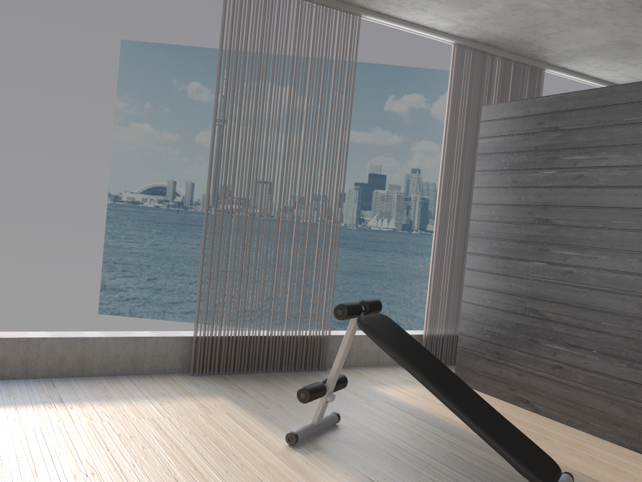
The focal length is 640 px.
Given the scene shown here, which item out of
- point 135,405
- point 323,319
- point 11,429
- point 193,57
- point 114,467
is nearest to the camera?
point 114,467

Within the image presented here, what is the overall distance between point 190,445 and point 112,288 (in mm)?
32888

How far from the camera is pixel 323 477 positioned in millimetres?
2857

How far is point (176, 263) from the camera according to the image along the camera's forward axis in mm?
34139

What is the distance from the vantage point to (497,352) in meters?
4.61

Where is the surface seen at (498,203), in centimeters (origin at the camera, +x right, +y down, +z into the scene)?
(130, -27, 470)

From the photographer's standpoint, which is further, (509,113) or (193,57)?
(193,57)

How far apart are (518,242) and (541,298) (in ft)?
1.46

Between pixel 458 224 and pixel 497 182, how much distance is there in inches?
32.7

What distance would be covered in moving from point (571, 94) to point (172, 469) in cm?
334

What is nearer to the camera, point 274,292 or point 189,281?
point 274,292

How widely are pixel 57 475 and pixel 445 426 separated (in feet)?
7.12

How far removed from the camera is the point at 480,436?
2.82 metres

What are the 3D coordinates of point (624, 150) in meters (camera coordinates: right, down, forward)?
(1.82, -0.54, 3.85)

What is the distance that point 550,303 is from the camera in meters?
4.24

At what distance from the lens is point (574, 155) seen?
13.6 feet

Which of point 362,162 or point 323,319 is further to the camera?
point 362,162

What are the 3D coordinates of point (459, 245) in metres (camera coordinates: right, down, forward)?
(1.20, 0.04, 5.53)

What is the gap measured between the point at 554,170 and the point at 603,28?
1322 millimetres

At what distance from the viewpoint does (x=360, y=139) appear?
34007mm

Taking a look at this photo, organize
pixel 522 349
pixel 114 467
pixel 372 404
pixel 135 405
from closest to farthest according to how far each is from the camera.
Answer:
1. pixel 114 467
2. pixel 135 405
3. pixel 372 404
4. pixel 522 349

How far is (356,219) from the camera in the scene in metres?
34.1

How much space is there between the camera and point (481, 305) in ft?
15.7
